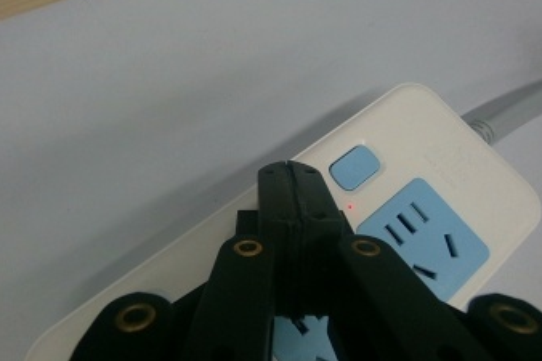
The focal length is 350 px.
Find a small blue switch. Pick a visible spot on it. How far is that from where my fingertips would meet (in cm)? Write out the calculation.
Where the fingertips would meet: pixel (283, 193), depth ≈ 11.4 cm
Small blue switch: pixel (355, 167), depth ≈ 12.1 cm
Forward = object depth − fingertip depth = 12.1 − 11.4 = 0.7 cm
Right of the fingertips ≈ 2.6 cm
Down from the fingertips ≈ -0.8 cm
Total distance = √(forward² + right² + down²) = √(0.7² + 2.6² + (-0.8)²) = 2.8 cm
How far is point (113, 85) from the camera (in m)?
0.158
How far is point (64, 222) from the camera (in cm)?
13.5
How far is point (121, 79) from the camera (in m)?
0.159
